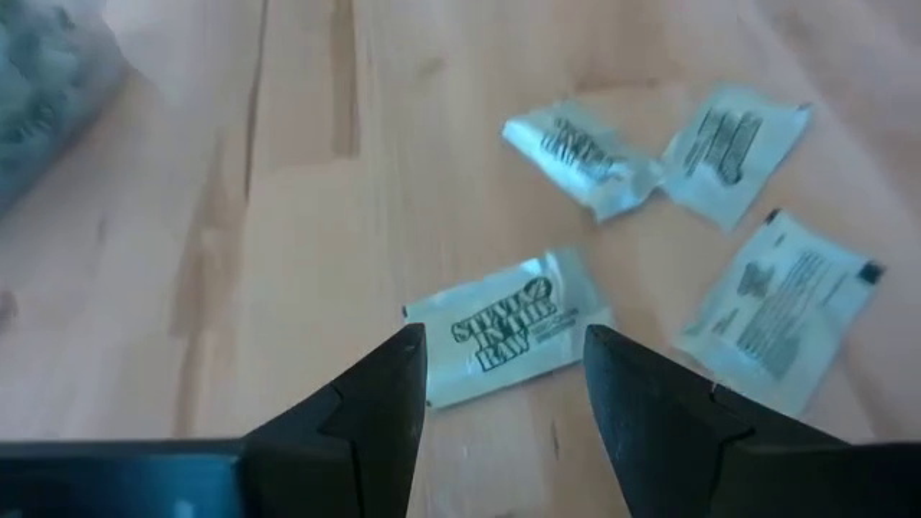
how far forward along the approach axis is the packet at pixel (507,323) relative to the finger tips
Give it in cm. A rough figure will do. 3 cm
